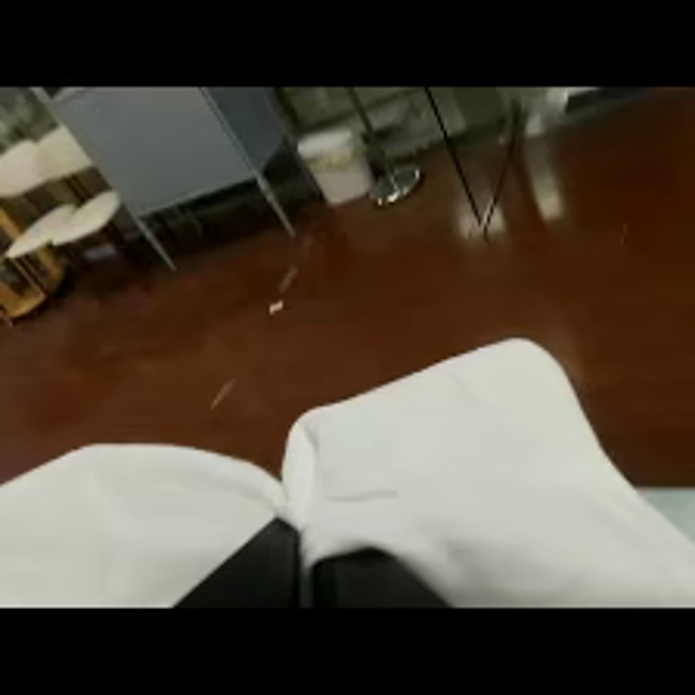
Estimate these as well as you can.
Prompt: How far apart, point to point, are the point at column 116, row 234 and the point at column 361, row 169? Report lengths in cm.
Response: They're about 196.9 centimetres apart.

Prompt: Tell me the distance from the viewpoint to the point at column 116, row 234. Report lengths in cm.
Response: The point at column 116, row 234 sits about 477.8 centimetres away.

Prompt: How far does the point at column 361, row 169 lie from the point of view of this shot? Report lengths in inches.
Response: 140.1 inches from the camera.

